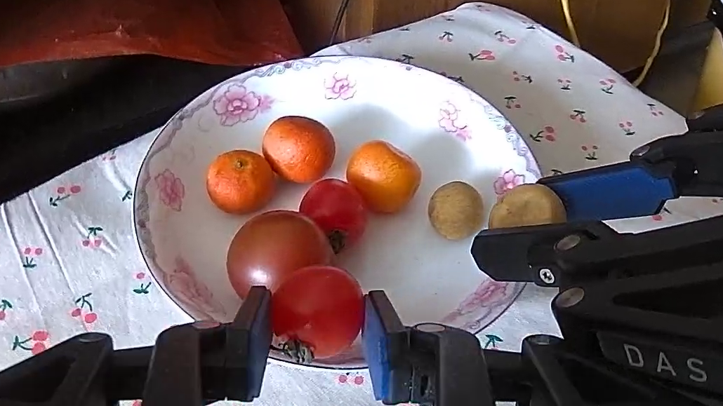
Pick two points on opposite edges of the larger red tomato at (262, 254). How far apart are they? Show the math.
Real span ≈ 3.7 cm
Endpoints: (227, 272), (317, 226)
Apparent span = √((317 − 227)² + (272 − 226)²) = 101 px
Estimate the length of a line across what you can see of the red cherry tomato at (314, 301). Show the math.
Real span ≈ 2.6 cm
Endpoints: (307, 267), (327, 357)
Apparent span = √((327 − 307)² + (357 − 267)²) = 92 px
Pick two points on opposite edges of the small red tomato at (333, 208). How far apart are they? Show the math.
Real span ≈ 3.0 cm
Endpoints: (313, 184), (359, 237)
Apparent span = √((359 − 313)² + (237 − 184)²) = 70 px
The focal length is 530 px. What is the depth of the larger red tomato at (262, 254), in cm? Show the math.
Distance = focal length × real span / apparent span = 530 × 3.7 / 101 = 19.4 cm
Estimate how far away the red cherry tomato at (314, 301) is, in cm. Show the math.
Distance = focal length × real span / apparent span = 530 × 2.6 / 92 = 15.0 cm
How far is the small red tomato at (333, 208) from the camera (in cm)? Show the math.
Distance = focal length × real span / apparent span = 530 × 3.0 / 70 = 22.7 cm
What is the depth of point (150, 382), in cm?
7.8
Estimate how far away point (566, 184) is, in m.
0.168
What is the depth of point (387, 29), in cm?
36.9
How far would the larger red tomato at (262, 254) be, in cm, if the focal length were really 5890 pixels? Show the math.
Distance = focal length × real span / apparent span = 5890 × 3.7 / 101 = 215.8 cm
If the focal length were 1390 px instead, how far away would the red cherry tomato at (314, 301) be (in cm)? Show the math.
Distance = focal length × real span / apparent span = 1390 × 2.6 / 92 = 39.3 cm
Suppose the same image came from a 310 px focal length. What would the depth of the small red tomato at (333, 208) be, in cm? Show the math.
Distance = focal length × real span / apparent span = 310 × 3.0 / 70 = 13.3 cm
